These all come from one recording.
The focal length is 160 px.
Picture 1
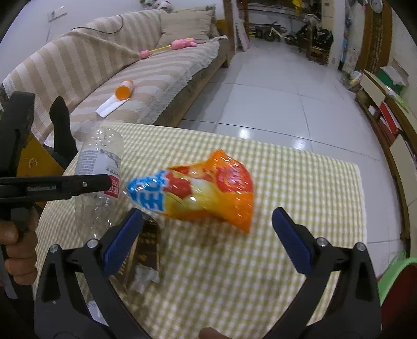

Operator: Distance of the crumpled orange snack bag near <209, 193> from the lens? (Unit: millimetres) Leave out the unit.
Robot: 144
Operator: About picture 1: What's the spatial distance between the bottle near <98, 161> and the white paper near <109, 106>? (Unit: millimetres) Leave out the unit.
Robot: 451
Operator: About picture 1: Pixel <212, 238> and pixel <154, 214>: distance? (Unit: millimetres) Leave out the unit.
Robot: 76
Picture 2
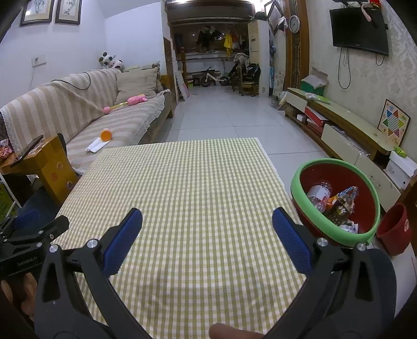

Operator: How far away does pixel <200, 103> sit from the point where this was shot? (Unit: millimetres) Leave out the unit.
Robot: 2576
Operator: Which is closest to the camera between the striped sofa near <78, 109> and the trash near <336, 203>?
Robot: trash
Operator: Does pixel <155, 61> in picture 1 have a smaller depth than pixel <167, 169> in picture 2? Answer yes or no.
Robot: no
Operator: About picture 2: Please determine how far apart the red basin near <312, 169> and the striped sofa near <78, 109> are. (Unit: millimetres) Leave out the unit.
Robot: 1419
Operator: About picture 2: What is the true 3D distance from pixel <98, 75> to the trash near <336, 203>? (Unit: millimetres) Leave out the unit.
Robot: 1842
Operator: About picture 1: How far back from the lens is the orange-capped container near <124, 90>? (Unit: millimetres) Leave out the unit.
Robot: 479
